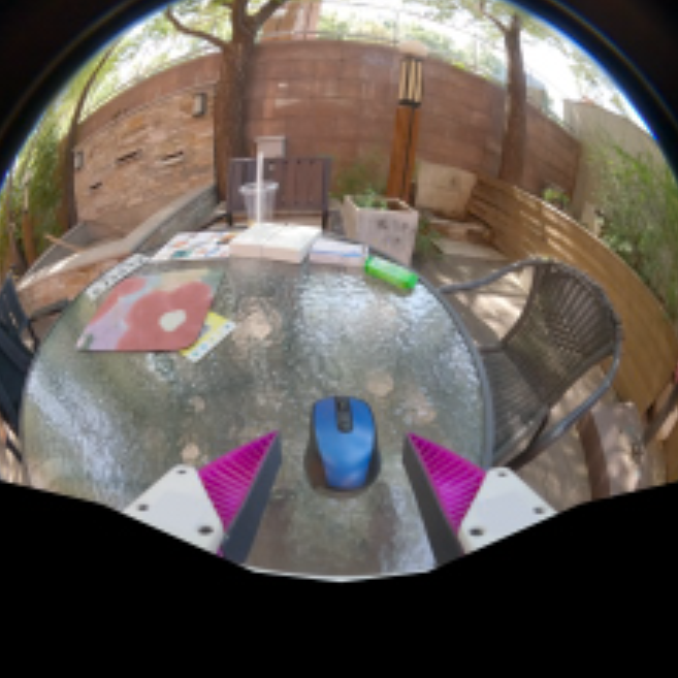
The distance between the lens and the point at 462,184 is 281.5 cm.
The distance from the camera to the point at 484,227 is 276.7 cm.
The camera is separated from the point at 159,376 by 26.4 cm.
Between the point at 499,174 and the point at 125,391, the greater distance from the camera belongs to the point at 499,174.
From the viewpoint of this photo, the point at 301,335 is 33.3 cm away.
